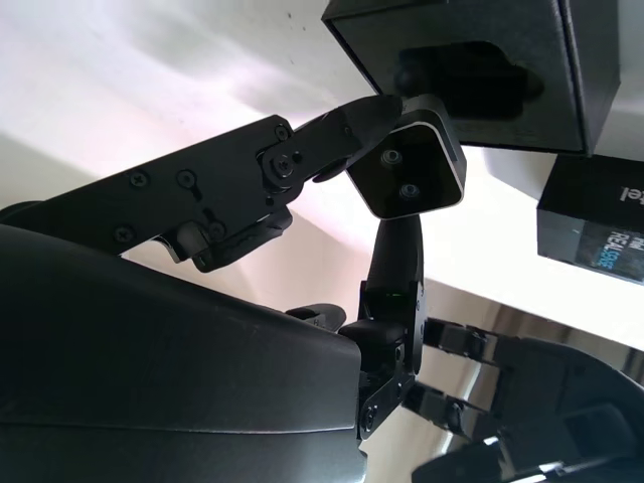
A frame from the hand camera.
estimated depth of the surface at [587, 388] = 226 millimetres
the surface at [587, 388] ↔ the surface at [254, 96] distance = 335 millimetres
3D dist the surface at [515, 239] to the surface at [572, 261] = 126 millimetres
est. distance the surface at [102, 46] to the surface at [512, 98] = 433 millimetres
